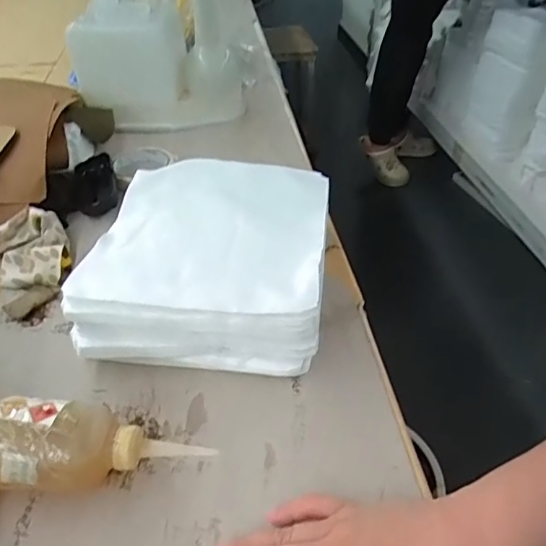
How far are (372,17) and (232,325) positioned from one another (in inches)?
97.81

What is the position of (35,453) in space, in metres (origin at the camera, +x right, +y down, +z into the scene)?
(-0.160, 0.122, 0.340)

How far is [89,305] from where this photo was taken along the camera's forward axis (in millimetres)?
412

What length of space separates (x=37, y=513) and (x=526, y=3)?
210.9cm

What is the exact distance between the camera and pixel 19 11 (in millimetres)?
1734

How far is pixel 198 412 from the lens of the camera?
0.42m

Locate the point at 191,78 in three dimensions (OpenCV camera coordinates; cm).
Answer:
(-12.6, -30.2, 78.3)

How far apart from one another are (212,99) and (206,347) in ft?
1.65

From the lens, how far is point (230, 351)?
42.6 cm

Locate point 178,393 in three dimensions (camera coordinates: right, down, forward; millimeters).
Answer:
(-81, 105, 435)

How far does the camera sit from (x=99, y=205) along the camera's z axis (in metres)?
0.63

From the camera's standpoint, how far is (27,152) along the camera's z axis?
602mm

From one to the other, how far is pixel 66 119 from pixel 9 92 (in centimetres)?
11.2

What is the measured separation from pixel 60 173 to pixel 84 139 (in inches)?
3.82

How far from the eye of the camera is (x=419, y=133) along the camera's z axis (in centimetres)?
221.7

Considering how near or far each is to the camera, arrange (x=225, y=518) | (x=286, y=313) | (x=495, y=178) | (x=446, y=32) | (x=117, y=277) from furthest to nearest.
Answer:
(x=446, y=32)
(x=495, y=178)
(x=117, y=277)
(x=286, y=313)
(x=225, y=518)

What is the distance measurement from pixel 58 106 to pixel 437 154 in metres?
1.81

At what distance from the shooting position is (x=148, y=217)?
50.3 cm

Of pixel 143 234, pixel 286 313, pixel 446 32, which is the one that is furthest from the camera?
pixel 446 32

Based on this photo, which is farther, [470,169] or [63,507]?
[470,169]

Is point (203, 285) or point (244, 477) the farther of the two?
point (203, 285)

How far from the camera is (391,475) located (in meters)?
0.38

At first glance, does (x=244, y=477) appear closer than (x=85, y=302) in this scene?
Yes
